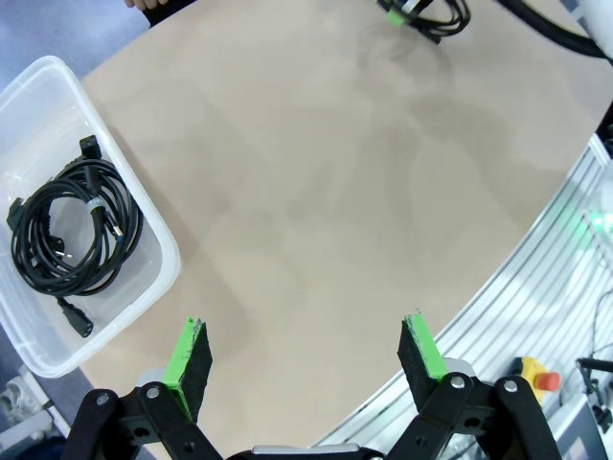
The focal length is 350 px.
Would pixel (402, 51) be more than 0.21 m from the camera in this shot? yes
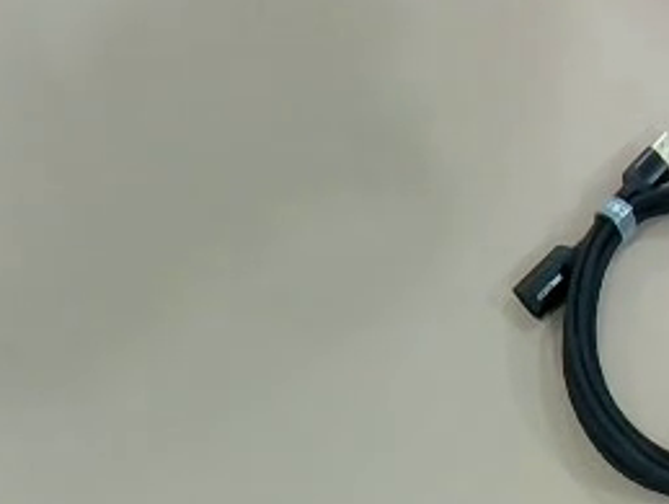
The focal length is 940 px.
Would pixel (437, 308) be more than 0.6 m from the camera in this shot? no
